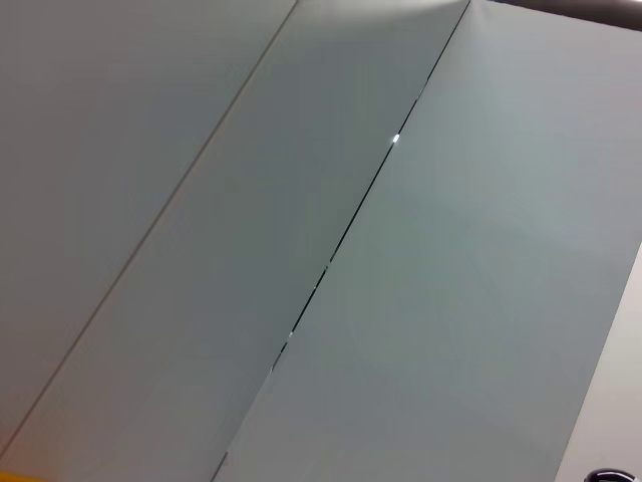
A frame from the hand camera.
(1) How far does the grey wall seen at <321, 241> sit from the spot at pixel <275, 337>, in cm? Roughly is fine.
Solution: 15 cm
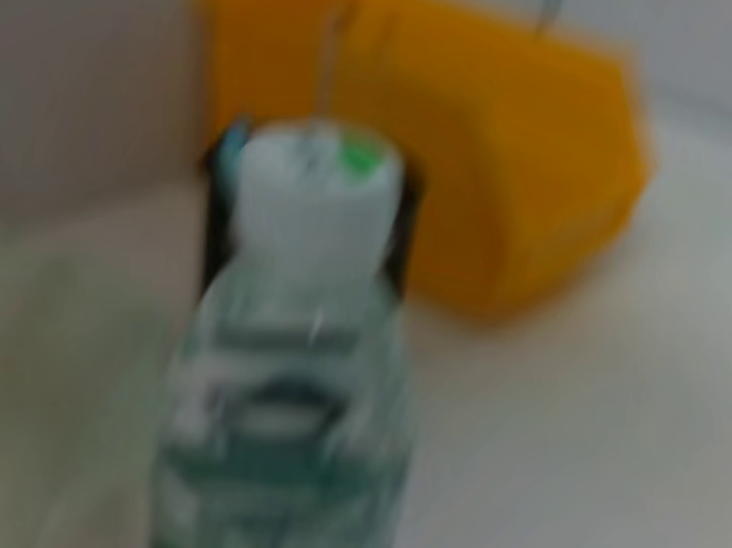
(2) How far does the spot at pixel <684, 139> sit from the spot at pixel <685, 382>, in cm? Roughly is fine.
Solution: 37 cm
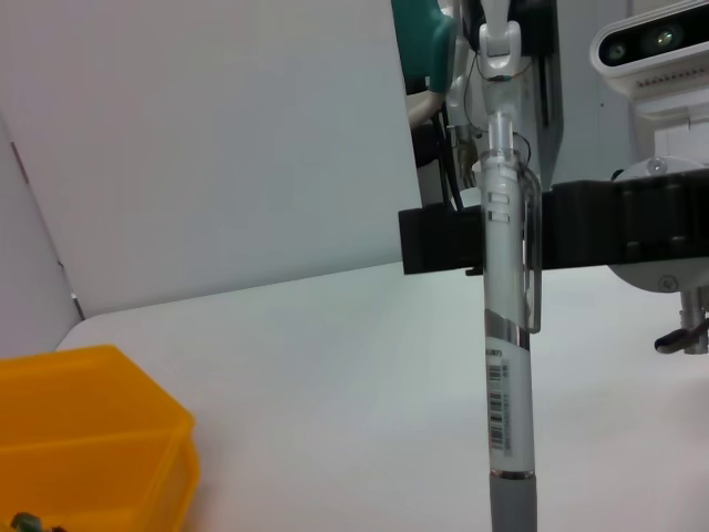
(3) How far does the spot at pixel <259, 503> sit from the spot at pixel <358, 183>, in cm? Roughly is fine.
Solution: 37 cm
